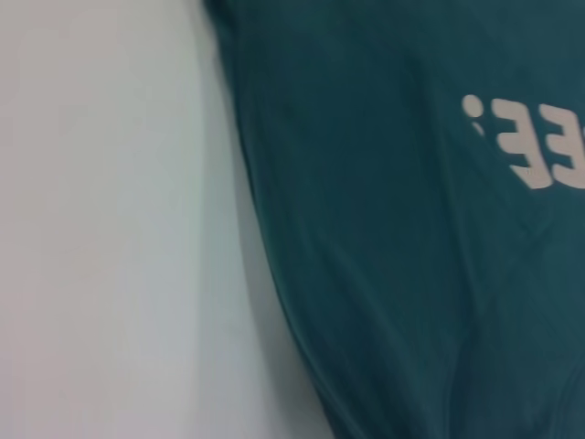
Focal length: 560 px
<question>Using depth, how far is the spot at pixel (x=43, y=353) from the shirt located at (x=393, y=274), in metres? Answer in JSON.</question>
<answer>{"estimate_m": 0.142}</answer>
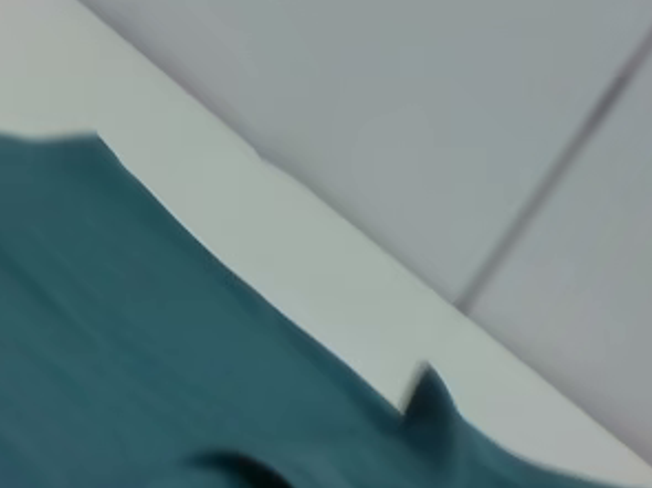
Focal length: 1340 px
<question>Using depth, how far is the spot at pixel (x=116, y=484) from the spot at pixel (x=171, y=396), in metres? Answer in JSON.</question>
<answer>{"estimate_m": 0.092}</answer>
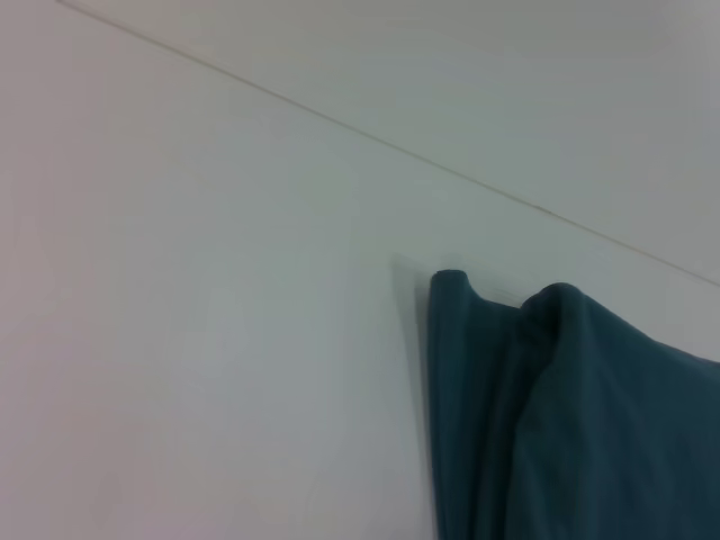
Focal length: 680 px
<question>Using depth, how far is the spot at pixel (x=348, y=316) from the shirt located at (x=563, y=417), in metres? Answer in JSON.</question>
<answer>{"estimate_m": 0.088}</answer>
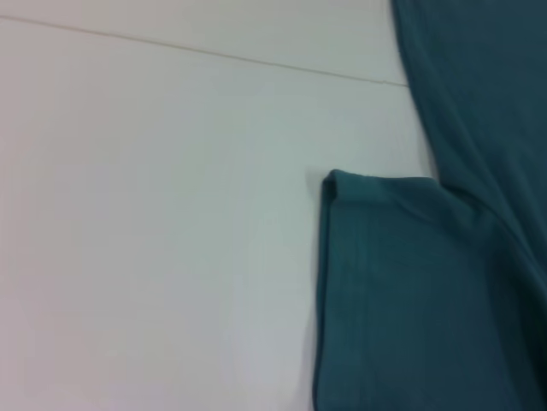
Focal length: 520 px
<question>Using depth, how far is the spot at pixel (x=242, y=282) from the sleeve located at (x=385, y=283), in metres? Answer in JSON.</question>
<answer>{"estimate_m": 0.070}</answer>
